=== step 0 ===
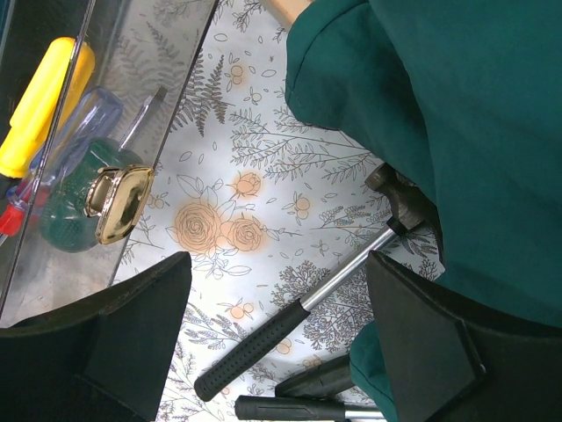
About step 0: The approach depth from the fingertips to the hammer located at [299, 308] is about 3 cm.
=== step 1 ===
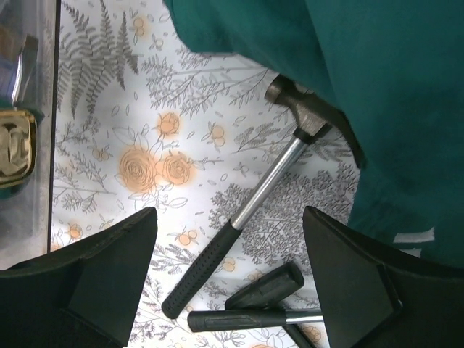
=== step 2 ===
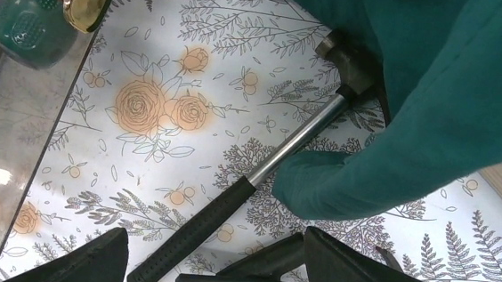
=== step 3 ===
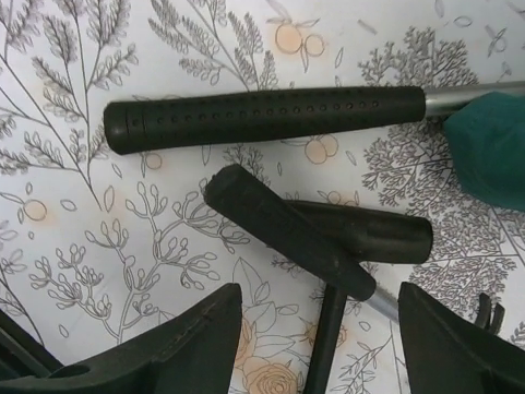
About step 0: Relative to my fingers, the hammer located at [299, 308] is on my right.
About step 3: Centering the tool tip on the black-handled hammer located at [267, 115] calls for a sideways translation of 2 cm to the left.
